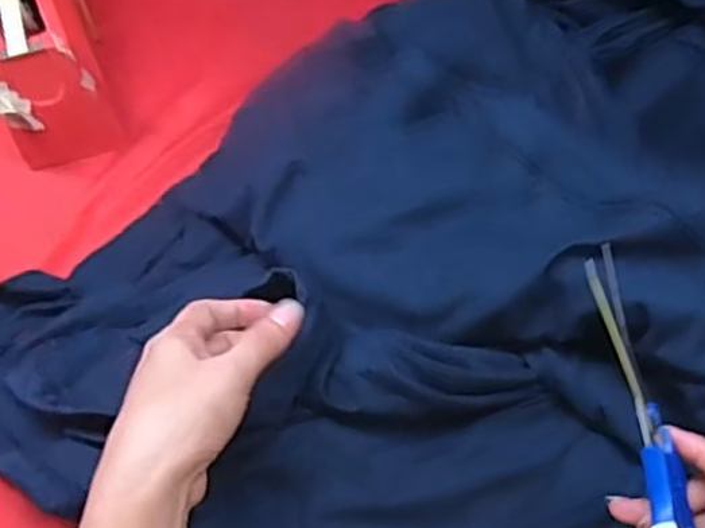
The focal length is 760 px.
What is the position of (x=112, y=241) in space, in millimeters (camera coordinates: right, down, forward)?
(-169, -10, 608)

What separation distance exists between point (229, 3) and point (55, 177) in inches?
8.84

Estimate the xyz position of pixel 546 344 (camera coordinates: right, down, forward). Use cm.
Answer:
(11.8, 4.9, 44.4)

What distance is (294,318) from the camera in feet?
1.37

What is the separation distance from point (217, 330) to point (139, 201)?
0.22 m

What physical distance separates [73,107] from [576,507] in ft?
1.52

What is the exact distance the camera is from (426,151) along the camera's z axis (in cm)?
50.8

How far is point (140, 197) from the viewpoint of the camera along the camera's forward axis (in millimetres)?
634

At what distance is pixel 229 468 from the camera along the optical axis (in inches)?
17.08

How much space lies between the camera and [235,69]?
709 mm

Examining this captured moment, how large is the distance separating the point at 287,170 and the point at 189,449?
8.97 inches

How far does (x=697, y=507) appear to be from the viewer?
34.2 centimetres

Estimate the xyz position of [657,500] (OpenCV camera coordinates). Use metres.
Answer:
(0.138, 0.107, 0.314)

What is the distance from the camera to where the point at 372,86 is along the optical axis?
1.755 ft

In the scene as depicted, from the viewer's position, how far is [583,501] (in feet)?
1.41

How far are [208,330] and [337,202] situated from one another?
129mm

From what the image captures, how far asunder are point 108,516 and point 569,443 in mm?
260

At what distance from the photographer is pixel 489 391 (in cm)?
45.3
